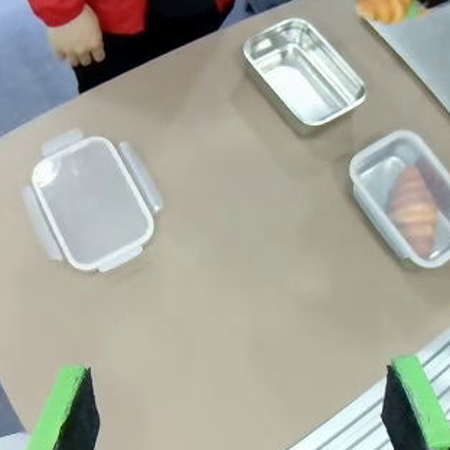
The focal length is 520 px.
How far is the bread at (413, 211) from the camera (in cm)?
77.0
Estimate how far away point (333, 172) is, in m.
0.770
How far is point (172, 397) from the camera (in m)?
0.641
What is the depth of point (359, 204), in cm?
75.3
